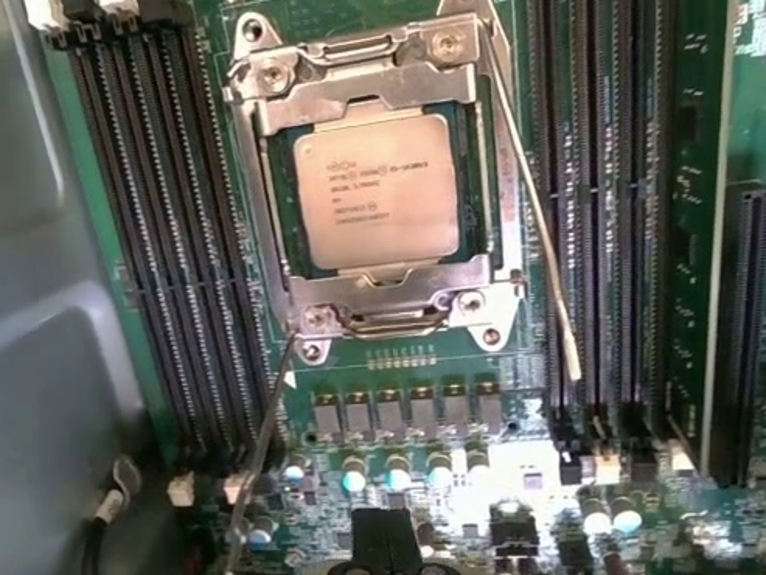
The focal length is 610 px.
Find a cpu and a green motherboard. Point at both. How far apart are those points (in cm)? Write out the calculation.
Cpu: pixel (376, 191), depth: about 16.9 cm
Green motherboard: pixel (462, 473), depth: about 20.5 cm
Offset across the image: about 9.1 cm
Depth offset = 20.5 - 16.9 = 3.6 cm
Distance = sqrt(offset across the image^2 + depth offset^2) = sqrt(9.1^2 + 3.6^2) = 9.8 cm
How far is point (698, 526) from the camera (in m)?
0.20
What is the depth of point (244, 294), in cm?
19.0
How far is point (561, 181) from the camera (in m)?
0.16
